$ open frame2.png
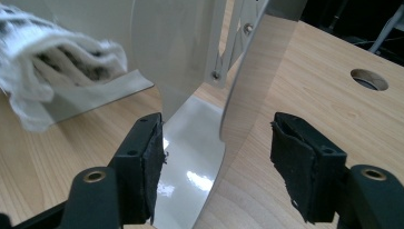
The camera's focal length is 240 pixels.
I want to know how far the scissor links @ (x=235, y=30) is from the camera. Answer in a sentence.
The photo places the scissor links @ (x=235, y=30) at a depth of 206 millimeters.

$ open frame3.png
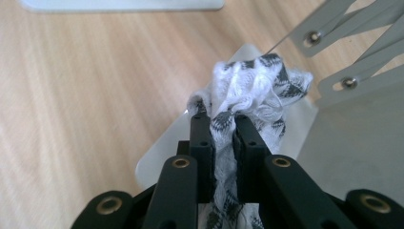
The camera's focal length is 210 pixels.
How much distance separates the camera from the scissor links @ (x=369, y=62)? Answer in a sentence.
The scissor links @ (x=369, y=62) appear at a camera distance of 132 millimeters.

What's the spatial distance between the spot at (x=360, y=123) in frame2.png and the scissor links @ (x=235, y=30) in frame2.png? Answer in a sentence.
The vector from the spot at (x=360, y=123) in frame2.png to the scissor links @ (x=235, y=30) in frame2.png has a length of 181 millimeters.

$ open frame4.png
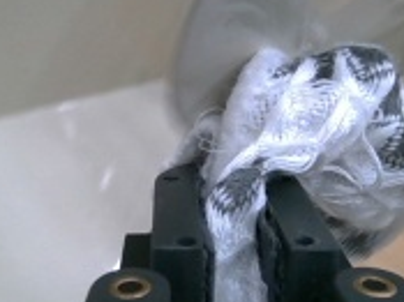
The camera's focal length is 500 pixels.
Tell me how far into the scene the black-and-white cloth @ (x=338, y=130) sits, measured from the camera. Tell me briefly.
The depth at the black-and-white cloth @ (x=338, y=130) is 98 millimeters.

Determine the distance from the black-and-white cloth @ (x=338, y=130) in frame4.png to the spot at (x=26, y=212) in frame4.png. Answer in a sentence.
Measured point to point, the black-and-white cloth @ (x=338, y=130) in frame4.png and the spot at (x=26, y=212) in frame4.png are 108 millimeters apart.

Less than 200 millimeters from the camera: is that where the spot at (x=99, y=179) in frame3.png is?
yes

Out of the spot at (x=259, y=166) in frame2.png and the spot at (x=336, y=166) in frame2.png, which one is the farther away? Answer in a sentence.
Between the spot at (x=259, y=166) in frame2.png and the spot at (x=336, y=166) in frame2.png, the one lying at greater depth is the spot at (x=259, y=166) in frame2.png.

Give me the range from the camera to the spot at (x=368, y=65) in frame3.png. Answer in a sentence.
The distance between the lens and the spot at (x=368, y=65) in frame3.png is 134 millimeters.

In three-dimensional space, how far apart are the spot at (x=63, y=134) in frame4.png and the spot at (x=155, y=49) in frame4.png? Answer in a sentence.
Going straight from the spot at (x=63, y=134) in frame4.png to the spot at (x=155, y=49) in frame4.png covers 51 millimeters.

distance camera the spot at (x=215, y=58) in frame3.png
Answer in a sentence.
The distance from the camera to the spot at (x=215, y=58) in frame3.png is 152 millimeters.

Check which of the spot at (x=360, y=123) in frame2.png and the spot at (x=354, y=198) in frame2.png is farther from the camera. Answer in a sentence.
Checking the spot at (x=360, y=123) in frame2.png against the spot at (x=354, y=198) in frame2.png, the farther from the camera turns out to be the spot at (x=360, y=123) in frame2.png.

